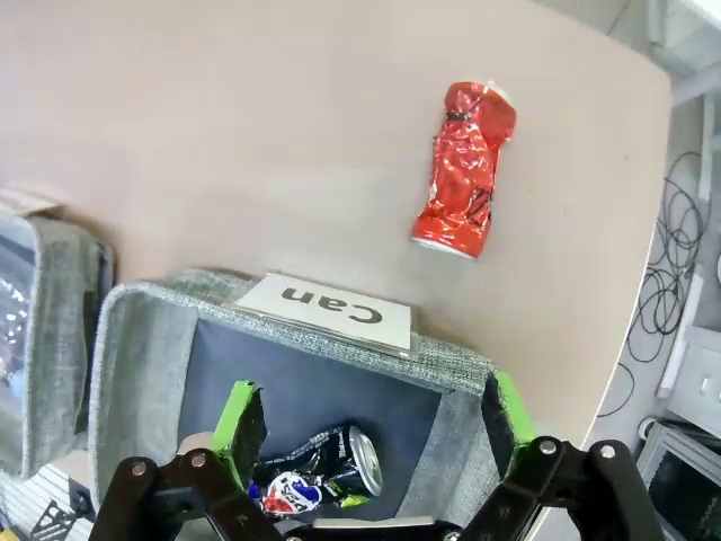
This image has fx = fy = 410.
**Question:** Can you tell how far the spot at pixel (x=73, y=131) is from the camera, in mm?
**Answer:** 314 mm

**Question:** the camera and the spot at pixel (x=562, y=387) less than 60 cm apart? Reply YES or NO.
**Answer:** YES

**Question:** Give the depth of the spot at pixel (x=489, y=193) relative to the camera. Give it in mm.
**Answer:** 263 mm

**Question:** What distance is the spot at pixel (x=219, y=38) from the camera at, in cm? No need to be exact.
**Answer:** 30 cm

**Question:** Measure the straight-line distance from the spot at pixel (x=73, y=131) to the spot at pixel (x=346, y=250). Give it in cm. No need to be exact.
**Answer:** 30 cm

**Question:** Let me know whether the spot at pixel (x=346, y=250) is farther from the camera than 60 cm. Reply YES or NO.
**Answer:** NO

